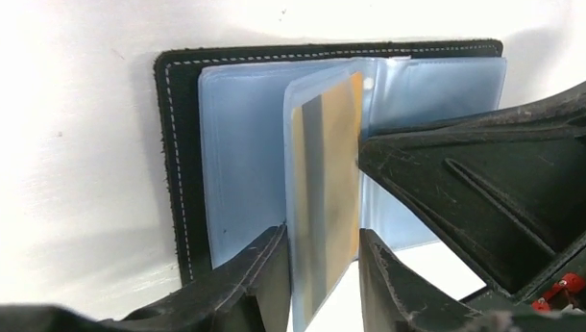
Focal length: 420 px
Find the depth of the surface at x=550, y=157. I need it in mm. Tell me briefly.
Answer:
The surface at x=550, y=157 has a depth from the camera of 132 mm.
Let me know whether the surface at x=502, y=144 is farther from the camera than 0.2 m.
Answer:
no
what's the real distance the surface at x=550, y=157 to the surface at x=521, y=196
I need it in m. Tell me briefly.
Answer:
The distance separating the surface at x=550, y=157 and the surface at x=521, y=196 is roughly 0.017 m.
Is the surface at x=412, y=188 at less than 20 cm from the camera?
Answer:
yes
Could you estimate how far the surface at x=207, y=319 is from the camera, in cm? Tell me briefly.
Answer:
The surface at x=207, y=319 appears at a camera distance of 6.8 cm.
